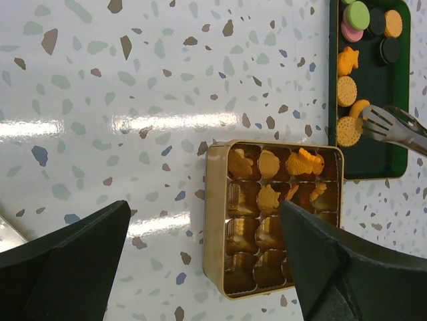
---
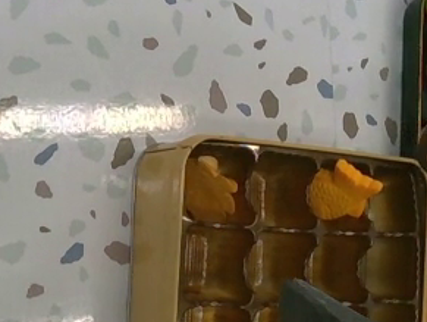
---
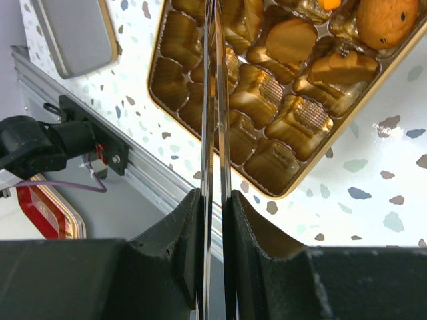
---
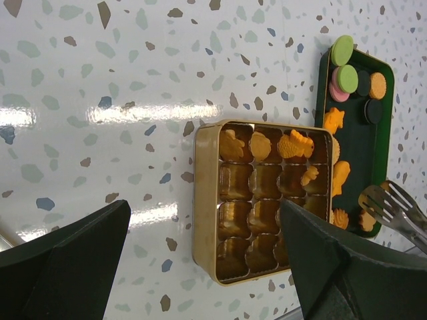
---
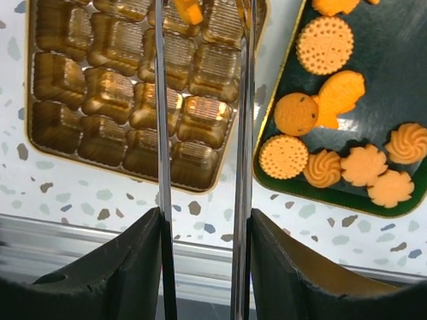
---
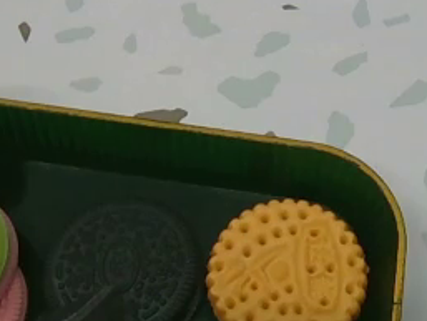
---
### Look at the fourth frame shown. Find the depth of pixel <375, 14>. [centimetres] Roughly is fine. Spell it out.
forty-eight centimetres

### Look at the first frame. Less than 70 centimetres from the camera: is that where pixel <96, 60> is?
yes

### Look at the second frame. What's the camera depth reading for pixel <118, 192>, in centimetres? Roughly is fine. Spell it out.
thirty-three centimetres

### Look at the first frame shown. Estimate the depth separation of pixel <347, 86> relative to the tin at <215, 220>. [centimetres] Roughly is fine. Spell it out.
eleven centimetres

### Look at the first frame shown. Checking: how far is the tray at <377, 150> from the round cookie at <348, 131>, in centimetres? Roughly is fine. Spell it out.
ten centimetres

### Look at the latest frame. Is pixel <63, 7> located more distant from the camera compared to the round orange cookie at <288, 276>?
yes

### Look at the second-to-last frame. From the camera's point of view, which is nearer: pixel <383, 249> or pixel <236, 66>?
pixel <236, 66>

